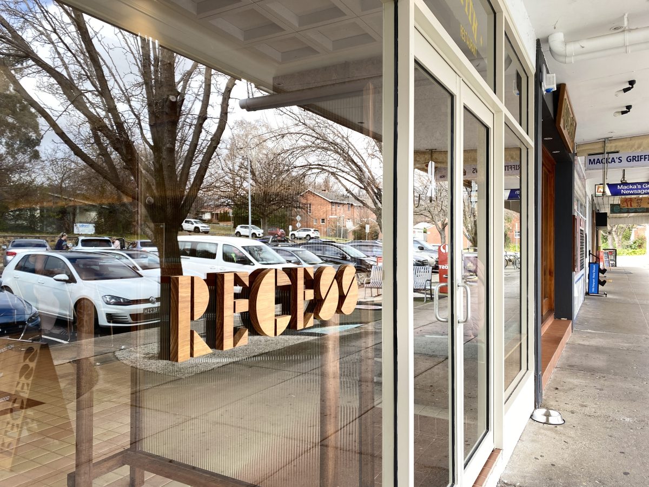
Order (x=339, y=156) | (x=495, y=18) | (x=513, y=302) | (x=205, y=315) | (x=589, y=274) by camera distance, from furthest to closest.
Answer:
(x=589, y=274), (x=513, y=302), (x=495, y=18), (x=339, y=156), (x=205, y=315)

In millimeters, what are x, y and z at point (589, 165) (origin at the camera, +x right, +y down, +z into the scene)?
(4817, -1422, 8844)

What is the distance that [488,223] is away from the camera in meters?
2.88

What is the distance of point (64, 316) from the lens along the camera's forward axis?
4.29ft

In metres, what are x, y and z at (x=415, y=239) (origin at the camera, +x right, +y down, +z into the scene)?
(0.35, -0.01, 1.85)

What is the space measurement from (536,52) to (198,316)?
3993 millimetres

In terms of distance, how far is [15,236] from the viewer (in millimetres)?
1176

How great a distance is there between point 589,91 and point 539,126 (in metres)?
2.10

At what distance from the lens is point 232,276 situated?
5.09 feet

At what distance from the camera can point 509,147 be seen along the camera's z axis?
3.43 meters

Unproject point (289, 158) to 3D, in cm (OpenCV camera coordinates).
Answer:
(-13, -31, 180)

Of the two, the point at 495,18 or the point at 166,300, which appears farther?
the point at 495,18

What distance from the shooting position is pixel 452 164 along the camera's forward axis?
229 centimetres

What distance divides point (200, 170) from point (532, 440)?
310cm

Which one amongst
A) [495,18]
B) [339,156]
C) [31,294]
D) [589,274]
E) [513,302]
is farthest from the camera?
[589,274]

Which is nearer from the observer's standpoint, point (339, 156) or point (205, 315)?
point (205, 315)

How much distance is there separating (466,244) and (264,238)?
4.13ft

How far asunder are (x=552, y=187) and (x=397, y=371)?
6.72m

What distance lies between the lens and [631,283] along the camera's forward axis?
52.2ft

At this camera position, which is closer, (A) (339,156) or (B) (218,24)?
(B) (218,24)

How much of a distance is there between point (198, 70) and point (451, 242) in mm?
1350

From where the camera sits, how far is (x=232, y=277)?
1.55 meters

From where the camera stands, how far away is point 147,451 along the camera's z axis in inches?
66.8
